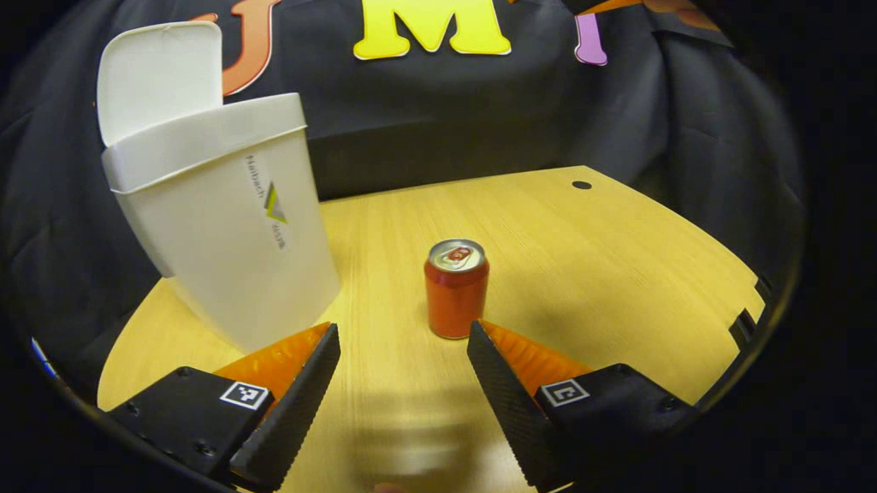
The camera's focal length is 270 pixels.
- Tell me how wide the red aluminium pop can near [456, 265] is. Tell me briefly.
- Probably around 0.054 m.
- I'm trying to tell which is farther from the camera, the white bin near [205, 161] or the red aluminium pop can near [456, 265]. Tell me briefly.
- My answer is the red aluminium pop can.
